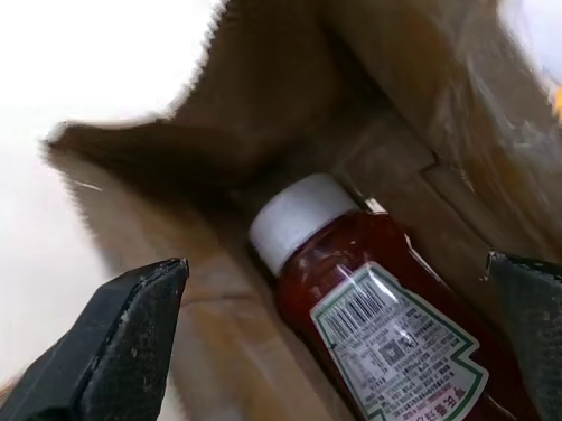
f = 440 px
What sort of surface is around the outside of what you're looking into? A plain, whitish surface.
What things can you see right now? I can see a dark red bottle with a white cap, an open brown paper bag around it, and the dark fingers of my gripper.
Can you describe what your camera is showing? My camera is looking down into an open brown paper bag, where a dark red bottle with a white cap and a green-bordered label is lying between my gripper's fingers.
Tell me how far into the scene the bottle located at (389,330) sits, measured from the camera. approx. 13 centimetres
